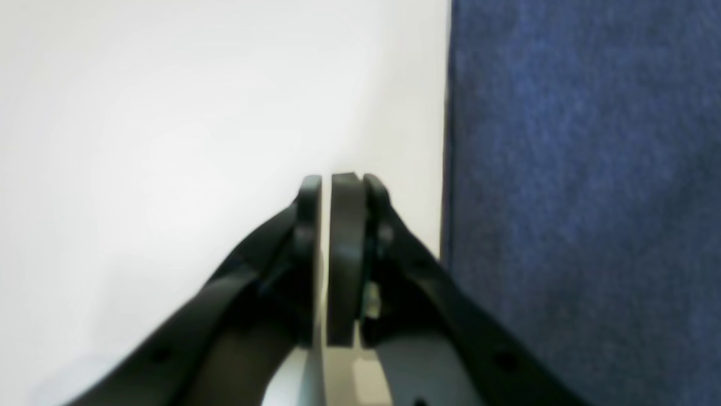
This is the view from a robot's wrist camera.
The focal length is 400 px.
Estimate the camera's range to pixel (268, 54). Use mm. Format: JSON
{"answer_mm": 159}
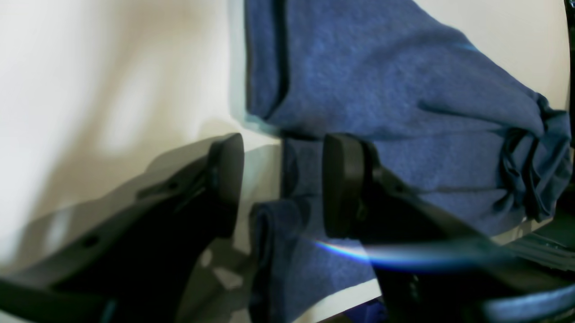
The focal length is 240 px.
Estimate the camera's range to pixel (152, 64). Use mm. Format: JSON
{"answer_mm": 101}
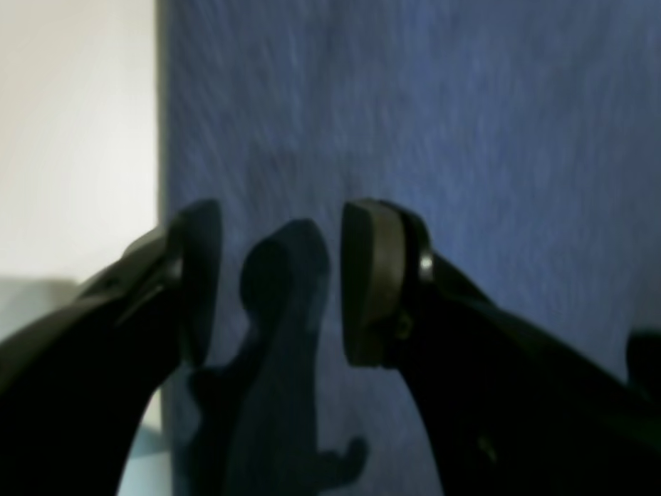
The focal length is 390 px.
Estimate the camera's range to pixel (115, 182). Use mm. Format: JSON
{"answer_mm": 125}
